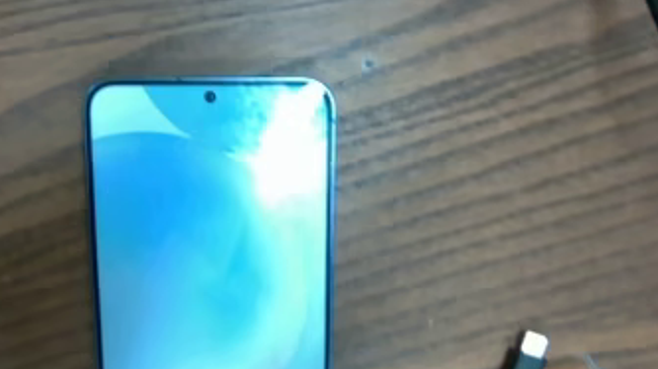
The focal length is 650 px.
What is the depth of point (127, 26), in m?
0.196
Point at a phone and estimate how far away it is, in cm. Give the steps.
Location: (212, 148)
Endpoints: (97, 317), (330, 317)
Span in pixels = 330 - 97 = 233 px
Actual span ≈ 7.4 cm
Distance from the camera = focal length · actual span / span in pixels = 650 · 7.4 / 233 = 20.6 cm
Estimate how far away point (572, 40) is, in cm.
20.9
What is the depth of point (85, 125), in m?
0.192
